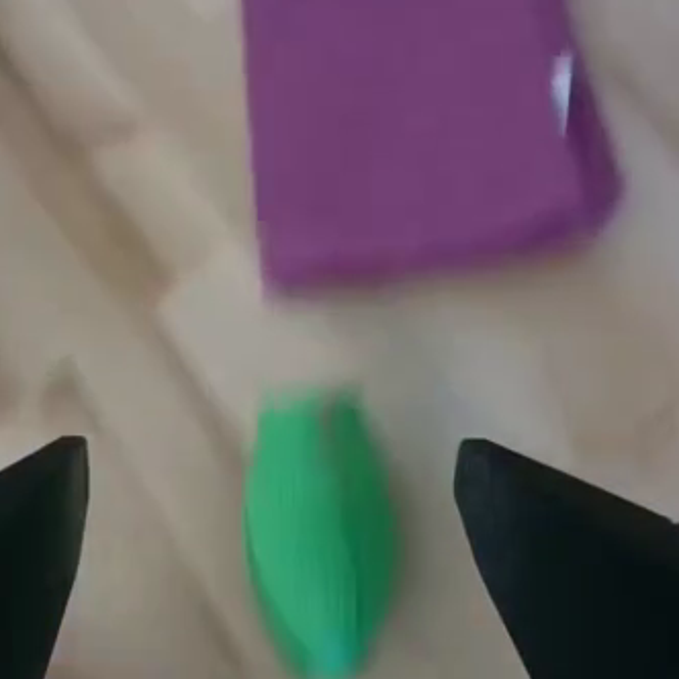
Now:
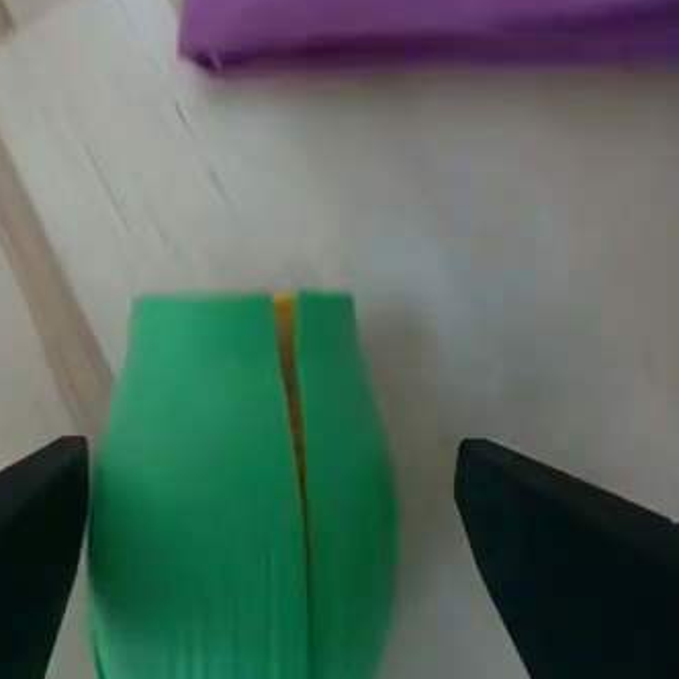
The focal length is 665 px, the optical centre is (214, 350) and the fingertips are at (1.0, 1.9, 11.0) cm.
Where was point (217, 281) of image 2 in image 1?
[302, 392]
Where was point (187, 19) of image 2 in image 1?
[267, 261]
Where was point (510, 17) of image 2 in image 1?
[433, 233]
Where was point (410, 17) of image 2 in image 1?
[381, 243]
